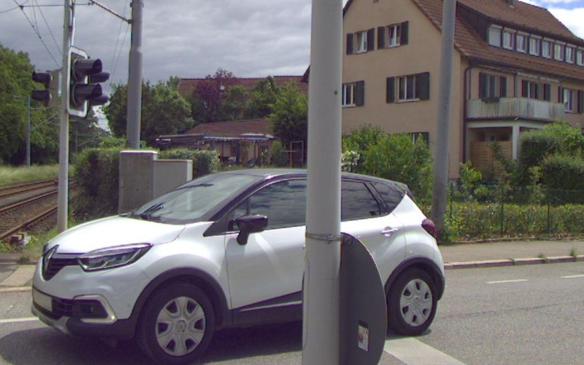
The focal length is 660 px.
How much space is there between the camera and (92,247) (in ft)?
17.6

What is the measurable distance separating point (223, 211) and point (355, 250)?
144cm

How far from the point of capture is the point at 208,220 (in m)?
5.37

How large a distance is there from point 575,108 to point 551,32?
4488 mm

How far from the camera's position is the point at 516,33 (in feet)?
124

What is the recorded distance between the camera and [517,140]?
99.4 ft

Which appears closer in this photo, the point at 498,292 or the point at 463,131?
the point at 498,292

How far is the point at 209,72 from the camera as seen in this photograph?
62.5 m

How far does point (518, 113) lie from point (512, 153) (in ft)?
5.81

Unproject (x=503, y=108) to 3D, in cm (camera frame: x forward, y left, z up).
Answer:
(3168, -950, 324)

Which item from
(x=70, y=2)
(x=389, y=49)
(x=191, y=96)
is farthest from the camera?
(x=191, y=96)

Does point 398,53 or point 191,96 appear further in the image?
point 191,96

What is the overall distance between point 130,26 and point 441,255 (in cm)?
1270

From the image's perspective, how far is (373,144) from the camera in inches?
1013

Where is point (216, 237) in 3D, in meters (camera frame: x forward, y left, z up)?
(5.31, 0.62, -0.42)

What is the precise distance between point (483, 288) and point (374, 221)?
312cm

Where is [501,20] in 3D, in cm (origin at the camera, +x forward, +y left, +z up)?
(3647, -1084, 824)

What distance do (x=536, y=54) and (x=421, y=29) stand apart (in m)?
8.03

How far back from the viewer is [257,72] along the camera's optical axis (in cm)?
7386

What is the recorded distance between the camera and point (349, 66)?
37557mm

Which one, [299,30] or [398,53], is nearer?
[299,30]

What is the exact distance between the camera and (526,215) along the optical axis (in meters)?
18.6

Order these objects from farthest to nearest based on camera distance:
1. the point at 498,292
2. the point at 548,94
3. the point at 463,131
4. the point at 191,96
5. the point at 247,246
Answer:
the point at 191,96 > the point at 548,94 > the point at 463,131 > the point at 498,292 > the point at 247,246
